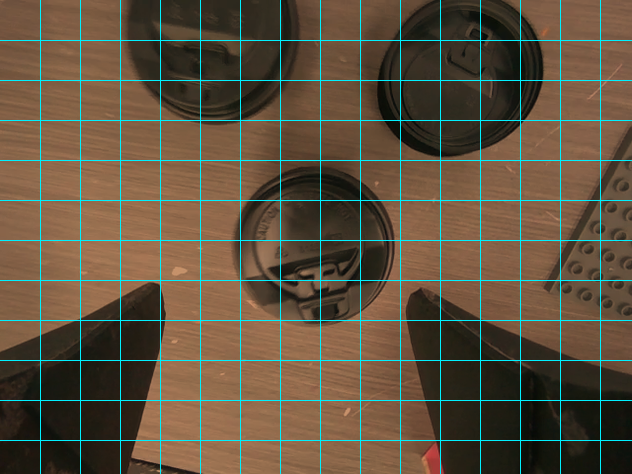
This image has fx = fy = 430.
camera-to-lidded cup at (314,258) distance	0.23m.
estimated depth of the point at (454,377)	0.11m.
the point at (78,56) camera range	0.31m.
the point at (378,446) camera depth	0.37m.
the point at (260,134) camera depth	0.32m.
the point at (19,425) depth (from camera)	0.07m.
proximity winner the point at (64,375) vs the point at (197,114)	The point at (64,375).
